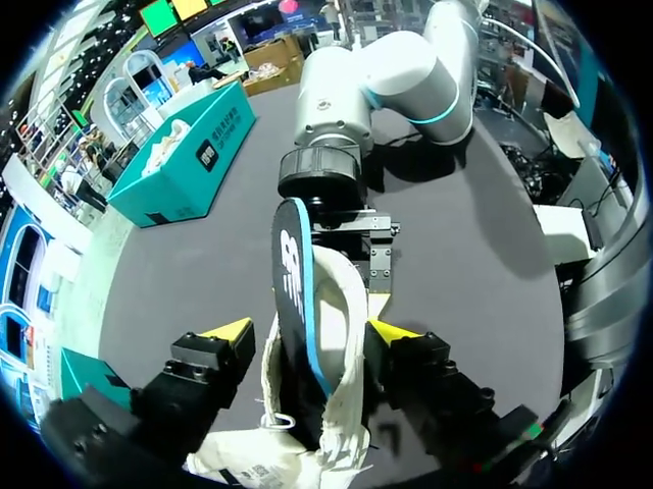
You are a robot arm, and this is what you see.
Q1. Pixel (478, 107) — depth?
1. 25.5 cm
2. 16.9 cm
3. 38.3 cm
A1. 3

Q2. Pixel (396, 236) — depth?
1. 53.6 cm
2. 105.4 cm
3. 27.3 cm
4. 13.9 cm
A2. 3

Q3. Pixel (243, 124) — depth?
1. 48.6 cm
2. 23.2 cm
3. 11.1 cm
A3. 1

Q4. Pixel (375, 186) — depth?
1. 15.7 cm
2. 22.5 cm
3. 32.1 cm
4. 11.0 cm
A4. 3

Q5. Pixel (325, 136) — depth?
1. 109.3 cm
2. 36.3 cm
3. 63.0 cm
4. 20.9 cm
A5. 4

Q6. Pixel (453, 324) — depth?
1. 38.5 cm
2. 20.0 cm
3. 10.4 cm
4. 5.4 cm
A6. 2

